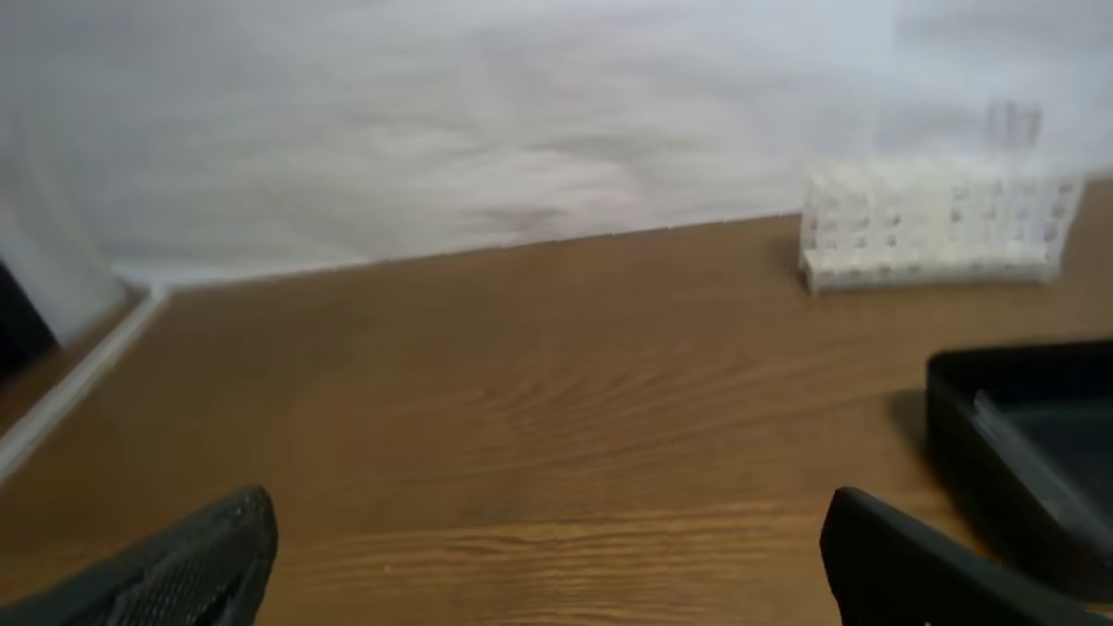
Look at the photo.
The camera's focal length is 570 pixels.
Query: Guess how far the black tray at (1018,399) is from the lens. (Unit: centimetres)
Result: 32 centimetres.
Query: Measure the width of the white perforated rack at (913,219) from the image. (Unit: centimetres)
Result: 9 centimetres.
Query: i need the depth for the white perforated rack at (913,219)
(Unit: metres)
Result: 0.43 metres.
